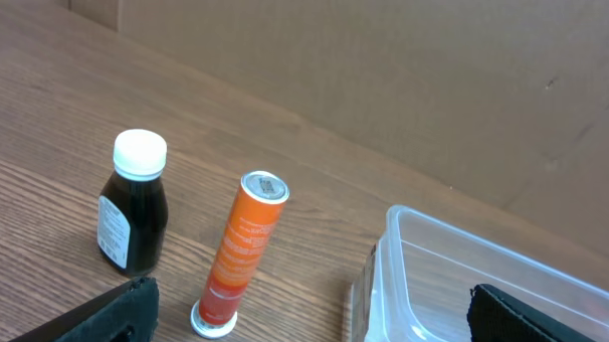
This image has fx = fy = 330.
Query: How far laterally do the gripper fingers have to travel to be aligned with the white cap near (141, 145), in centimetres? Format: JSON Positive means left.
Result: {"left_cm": 10.8}
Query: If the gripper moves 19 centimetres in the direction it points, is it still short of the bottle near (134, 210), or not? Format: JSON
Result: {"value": false}
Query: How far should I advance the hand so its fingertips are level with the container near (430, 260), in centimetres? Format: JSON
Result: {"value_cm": 16.2}
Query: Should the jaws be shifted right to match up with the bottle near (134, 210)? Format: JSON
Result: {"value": false}
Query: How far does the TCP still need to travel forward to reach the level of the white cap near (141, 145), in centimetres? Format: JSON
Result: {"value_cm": 12.3}
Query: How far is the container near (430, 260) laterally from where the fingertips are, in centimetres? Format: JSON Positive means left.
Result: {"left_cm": -10.6}
